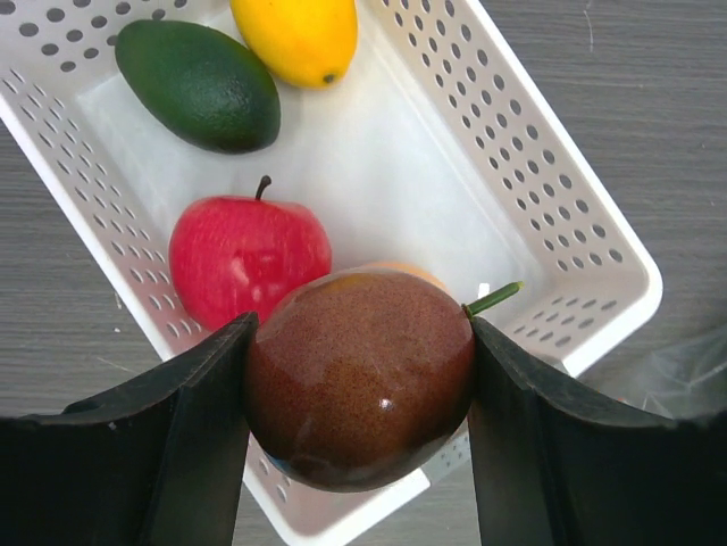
breadth of the green fruit at column 200, row 82 (inches): 2.3
the brown fruit at column 359, row 374 width estimate (inches): 2.3
the red apple at column 241, row 250 depth (from camera) (inches): 7.7
closest between the brown fruit at column 359, row 374 and the green fruit at column 200, row 82: brown fruit
the green fruit at column 200, row 82 tip-to-tip length (inches): 3.8
depth of the lemon at column 303, row 40 (inches): 9.0
